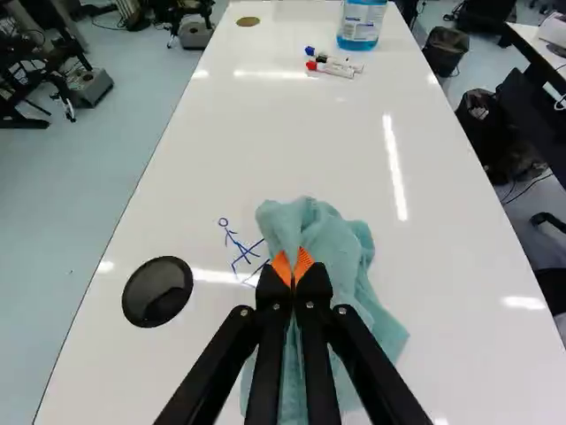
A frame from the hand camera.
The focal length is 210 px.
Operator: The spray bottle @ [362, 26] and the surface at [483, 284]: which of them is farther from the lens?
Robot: The spray bottle @ [362, 26].
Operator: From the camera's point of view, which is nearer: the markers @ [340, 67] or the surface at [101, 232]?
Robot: The markers @ [340, 67].
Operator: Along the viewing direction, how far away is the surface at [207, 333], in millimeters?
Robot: Roughly 250 mm.
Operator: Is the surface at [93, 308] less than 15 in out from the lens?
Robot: Yes.
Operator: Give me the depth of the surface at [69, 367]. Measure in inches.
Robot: Roughly 9.0 in.
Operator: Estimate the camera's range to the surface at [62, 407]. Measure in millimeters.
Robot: Roughly 211 mm.
